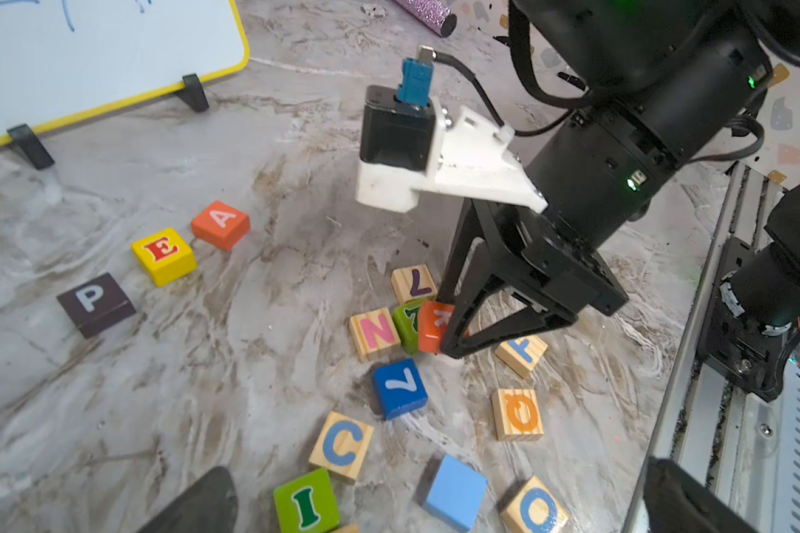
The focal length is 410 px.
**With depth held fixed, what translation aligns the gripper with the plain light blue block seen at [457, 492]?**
right by 0.8 cm, down by 14.2 cm

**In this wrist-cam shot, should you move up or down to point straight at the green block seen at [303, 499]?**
down

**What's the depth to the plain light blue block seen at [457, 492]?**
24.4 cm

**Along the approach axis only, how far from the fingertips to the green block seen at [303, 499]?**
7.8 cm

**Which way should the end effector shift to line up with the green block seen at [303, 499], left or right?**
left

